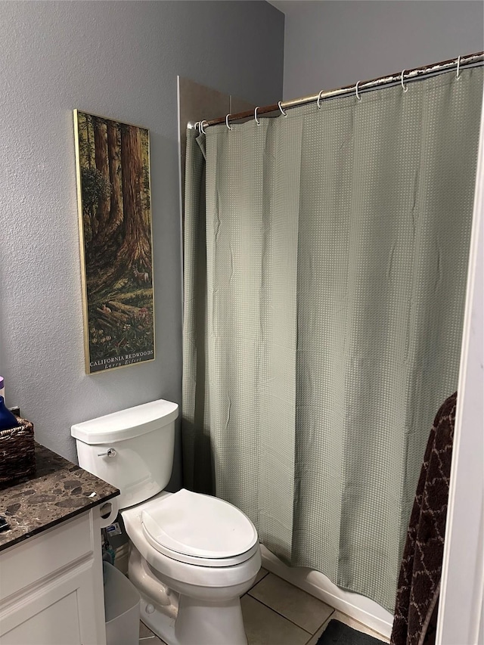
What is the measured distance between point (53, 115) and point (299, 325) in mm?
1146

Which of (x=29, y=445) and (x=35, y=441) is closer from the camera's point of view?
(x=29, y=445)

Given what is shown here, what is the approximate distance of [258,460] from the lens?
2.02 metres

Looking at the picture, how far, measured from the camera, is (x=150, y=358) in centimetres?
204

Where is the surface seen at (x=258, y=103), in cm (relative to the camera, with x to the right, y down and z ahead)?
(8, -113, 241)

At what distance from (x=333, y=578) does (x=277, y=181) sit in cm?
156

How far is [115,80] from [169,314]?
96 cm

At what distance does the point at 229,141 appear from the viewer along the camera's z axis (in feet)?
6.33

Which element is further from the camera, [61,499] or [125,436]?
[125,436]

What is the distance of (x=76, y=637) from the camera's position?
1236 millimetres

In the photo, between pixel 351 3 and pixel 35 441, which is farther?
pixel 351 3

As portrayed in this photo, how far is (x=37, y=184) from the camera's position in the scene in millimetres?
1602

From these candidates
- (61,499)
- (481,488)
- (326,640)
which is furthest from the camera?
(326,640)

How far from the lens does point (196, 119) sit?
2088mm

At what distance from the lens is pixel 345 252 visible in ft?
5.37

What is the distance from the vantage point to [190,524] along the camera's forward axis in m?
1.67

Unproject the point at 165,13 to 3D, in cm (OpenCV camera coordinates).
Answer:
(-31, -127, 192)

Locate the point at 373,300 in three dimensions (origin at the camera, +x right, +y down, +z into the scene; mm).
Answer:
(444, -74, 1575)

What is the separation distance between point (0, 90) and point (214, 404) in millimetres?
1427

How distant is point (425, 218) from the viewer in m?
1.43

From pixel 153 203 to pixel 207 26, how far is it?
2.80 ft

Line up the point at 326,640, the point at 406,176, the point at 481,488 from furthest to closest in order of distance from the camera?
the point at 326,640, the point at 406,176, the point at 481,488

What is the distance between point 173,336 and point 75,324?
1.64 ft
